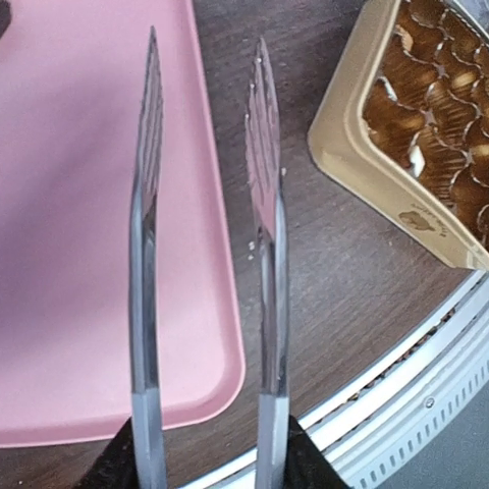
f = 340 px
To drag the pink tray at x=25, y=254 toward the centre of the photo, which way should it be pulled, right or left? Right
Dragging the pink tray at x=25, y=254 to the left in the image: away from the centre or toward the centre? Away from the centre
If something struck the tin at x=351, y=144 on its left as seen in the photo, would the tin at x=351, y=144 move toward the middle or the edge of the frame? The edge
